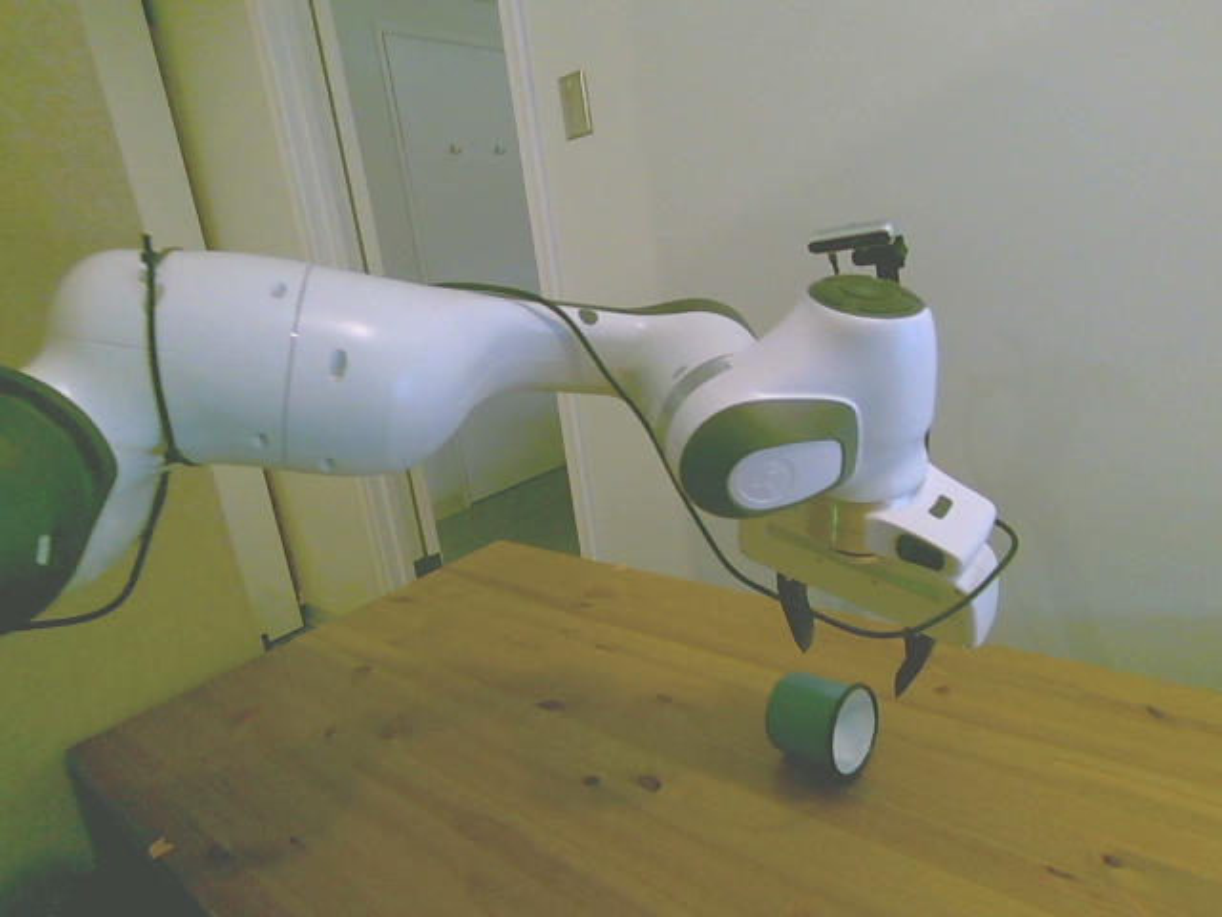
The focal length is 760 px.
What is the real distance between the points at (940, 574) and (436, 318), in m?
0.356
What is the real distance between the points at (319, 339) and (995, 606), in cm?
45.6
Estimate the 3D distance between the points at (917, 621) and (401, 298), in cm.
41.5
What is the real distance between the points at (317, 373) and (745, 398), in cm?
22.8
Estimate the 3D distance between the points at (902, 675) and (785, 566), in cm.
12.3
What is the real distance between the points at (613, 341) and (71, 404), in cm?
30.8
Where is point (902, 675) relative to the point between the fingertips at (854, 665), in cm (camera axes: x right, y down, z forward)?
2.1, -0.6, -5.1
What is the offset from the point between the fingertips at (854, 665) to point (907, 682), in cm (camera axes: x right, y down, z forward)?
2.6, 0.0, -5.0
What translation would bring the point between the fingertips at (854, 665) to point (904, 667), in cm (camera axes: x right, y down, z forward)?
2.1, -1.4, -5.7
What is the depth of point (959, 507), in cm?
50.0
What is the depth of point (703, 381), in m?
0.458
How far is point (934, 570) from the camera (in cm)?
49.9
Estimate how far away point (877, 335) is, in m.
0.428
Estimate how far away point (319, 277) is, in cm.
36.9
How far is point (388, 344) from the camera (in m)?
0.365
